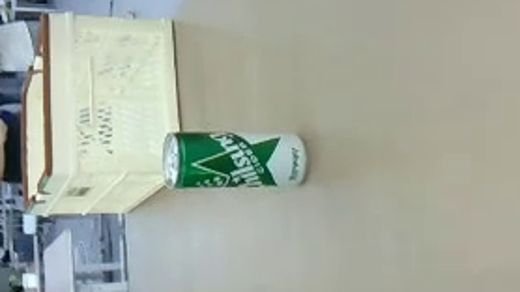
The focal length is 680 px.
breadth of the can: 49 millimetres
